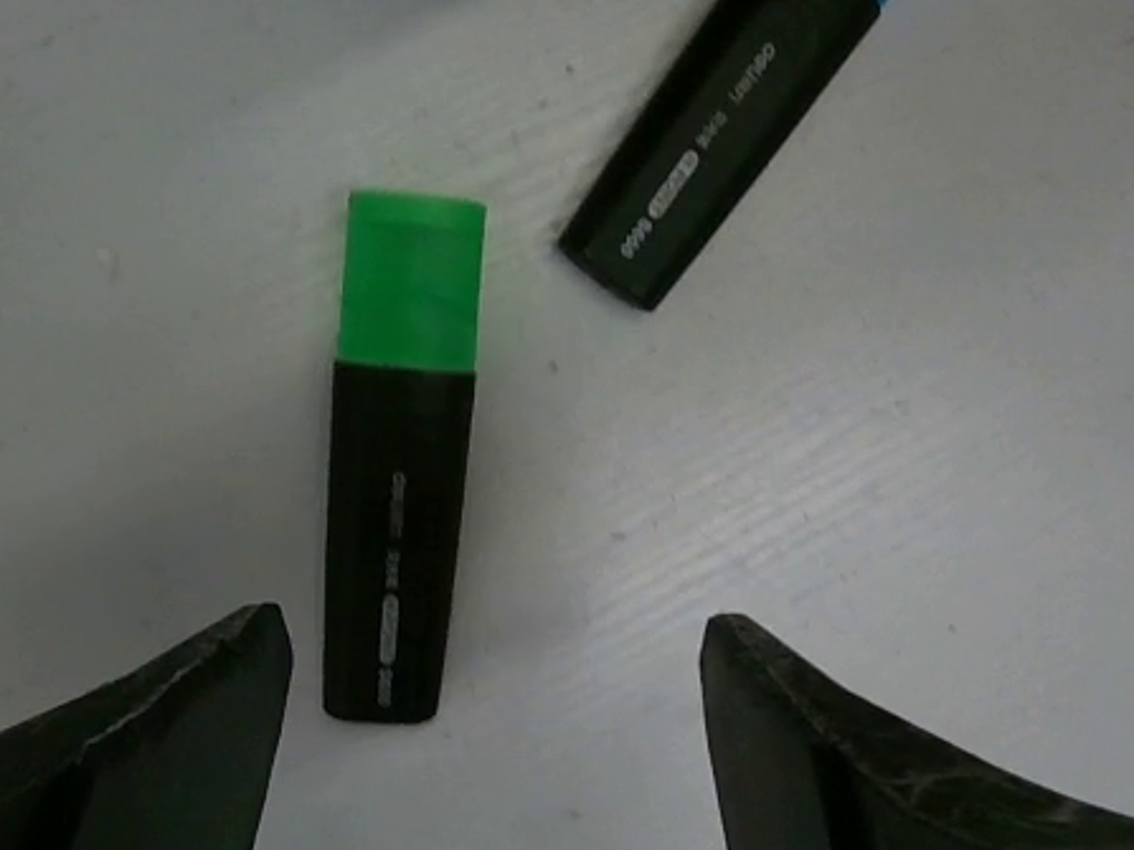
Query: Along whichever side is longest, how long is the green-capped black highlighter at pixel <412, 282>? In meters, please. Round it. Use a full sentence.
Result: The real-world length of the green-capped black highlighter at pixel <412, 282> comes to approximately 0.10 meters.
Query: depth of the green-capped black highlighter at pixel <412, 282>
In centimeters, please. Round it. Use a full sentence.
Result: In camera coordinates, the green-capped black highlighter at pixel <412, 282> has a depth of 18 centimeters.
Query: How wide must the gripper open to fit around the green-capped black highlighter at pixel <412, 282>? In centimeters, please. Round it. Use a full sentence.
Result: The green-capped black highlighter at pixel <412, 282> measures 3 centimeters across.
